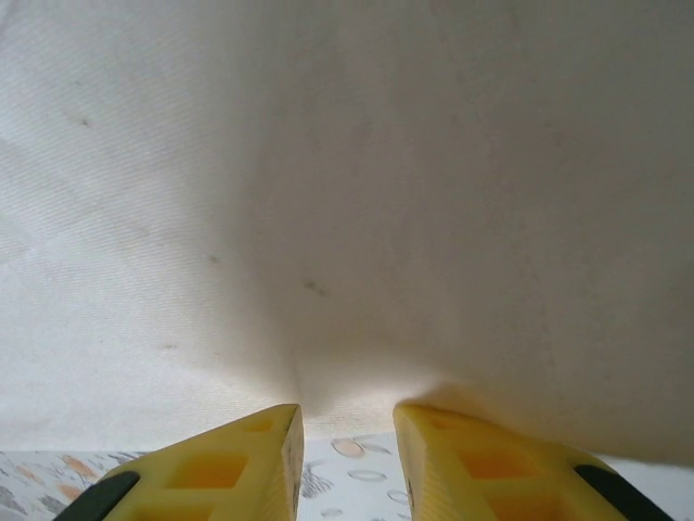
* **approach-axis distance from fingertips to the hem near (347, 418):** 0.5 cm.
